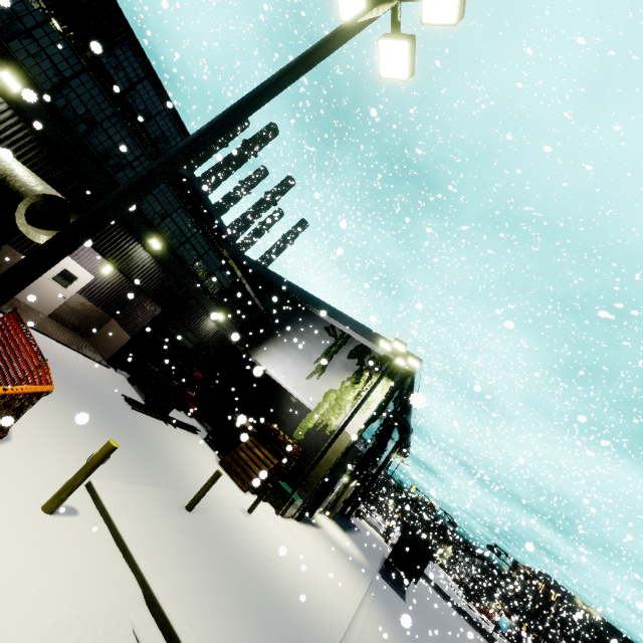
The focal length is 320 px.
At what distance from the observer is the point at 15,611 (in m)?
3.64

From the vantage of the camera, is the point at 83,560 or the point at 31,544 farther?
the point at 83,560

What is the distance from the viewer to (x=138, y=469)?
8.64m

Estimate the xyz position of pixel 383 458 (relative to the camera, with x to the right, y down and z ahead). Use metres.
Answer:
(6.49, 14.40, 33.75)

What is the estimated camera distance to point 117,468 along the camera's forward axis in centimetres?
788

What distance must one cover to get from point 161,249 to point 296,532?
46.0 feet

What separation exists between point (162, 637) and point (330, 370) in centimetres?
1561

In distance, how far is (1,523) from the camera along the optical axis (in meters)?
4.41

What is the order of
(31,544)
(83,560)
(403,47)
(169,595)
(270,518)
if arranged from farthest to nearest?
(270,518), (403,47), (169,595), (83,560), (31,544)

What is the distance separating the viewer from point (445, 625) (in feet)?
81.7

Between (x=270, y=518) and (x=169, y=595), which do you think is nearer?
(x=169, y=595)

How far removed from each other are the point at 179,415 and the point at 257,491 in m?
5.83

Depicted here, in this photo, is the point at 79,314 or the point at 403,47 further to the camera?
the point at 79,314

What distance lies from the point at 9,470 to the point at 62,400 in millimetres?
3964

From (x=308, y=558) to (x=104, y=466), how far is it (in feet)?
29.8

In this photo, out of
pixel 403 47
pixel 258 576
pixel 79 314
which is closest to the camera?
pixel 403 47

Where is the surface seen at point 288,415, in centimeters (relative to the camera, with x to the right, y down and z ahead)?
(-237, 681, 2330)

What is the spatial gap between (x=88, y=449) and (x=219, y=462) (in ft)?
26.3

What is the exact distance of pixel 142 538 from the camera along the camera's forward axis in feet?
20.1

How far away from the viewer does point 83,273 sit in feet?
46.8

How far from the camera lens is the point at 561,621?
64375 millimetres

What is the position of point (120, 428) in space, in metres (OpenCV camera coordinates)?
(-6.28, 3.34, 10.02)

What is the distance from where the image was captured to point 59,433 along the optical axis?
7.31 meters
